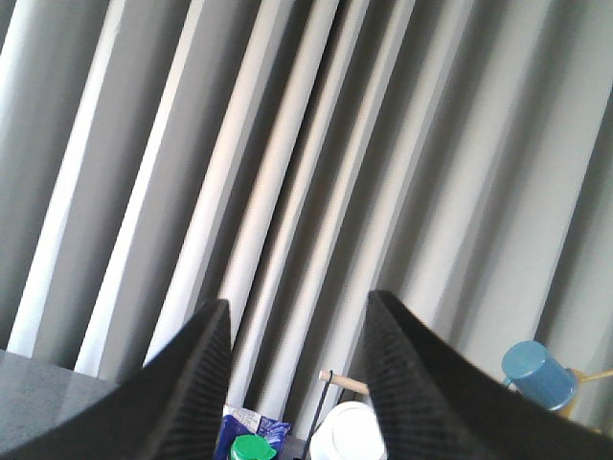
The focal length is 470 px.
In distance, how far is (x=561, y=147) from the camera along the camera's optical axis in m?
0.821

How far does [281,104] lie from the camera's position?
808 millimetres

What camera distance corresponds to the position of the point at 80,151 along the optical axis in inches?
30.35

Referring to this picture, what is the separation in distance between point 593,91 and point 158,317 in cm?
86.0

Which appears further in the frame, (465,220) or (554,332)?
(554,332)

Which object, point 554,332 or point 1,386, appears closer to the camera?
point 1,386

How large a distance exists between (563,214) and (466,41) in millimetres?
344

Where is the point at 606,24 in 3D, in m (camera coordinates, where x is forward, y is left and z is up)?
(0.808, -0.513, 0.315)

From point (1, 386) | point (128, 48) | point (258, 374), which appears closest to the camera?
point (1, 386)

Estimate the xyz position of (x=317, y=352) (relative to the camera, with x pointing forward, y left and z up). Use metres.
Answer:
(0.847, -0.019, -0.258)

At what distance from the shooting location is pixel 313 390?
0.840m

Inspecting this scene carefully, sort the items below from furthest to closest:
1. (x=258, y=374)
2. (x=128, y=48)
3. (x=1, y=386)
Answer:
(x=258, y=374), (x=128, y=48), (x=1, y=386)

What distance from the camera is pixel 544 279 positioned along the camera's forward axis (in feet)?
2.699

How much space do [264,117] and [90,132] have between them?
0.937 feet

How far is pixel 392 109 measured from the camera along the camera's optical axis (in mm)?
826

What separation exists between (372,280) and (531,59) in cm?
45.9

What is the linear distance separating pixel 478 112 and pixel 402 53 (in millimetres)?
168

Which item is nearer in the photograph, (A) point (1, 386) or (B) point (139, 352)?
(A) point (1, 386)

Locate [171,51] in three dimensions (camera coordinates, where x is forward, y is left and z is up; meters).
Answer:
(0.847, 0.242, 0.282)

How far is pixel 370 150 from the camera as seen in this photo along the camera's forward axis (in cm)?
83.6

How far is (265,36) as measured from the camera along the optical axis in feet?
2.555

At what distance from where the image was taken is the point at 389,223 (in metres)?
0.804

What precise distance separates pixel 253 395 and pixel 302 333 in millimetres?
152
